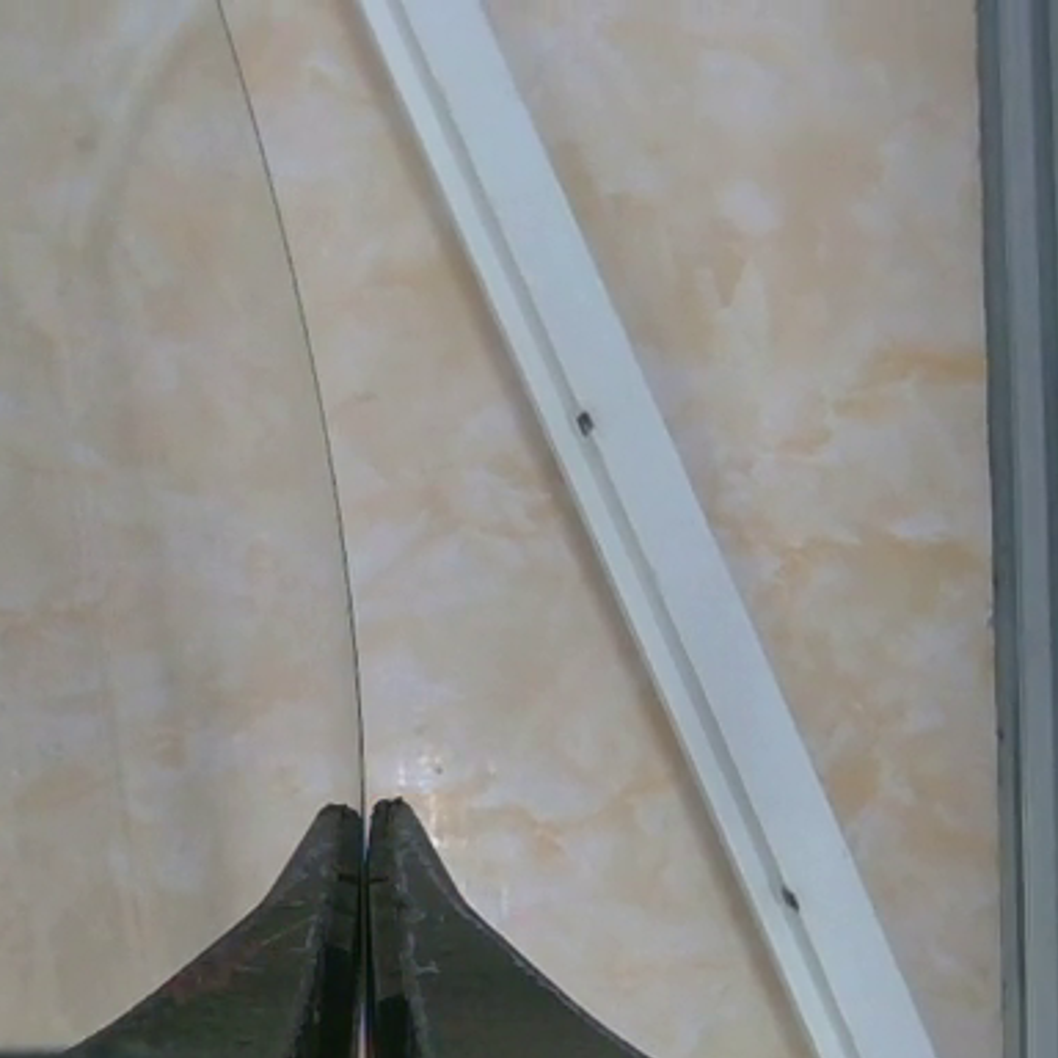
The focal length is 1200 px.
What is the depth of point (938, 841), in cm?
30.5
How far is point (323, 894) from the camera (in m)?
0.110
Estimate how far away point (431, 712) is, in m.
0.288
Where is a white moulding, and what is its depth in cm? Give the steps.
Position in the image: (453, 81)
Edges: (599, 555), (701, 511)
Size in pixels = sqrt((701 - 599)**2 + (555 - 511)**2) = 111 px
True size ~ 2.5 cm
Depth = focal length * true size / size in pixels = 1200 * 2.5 / 111 = 27.0 cm
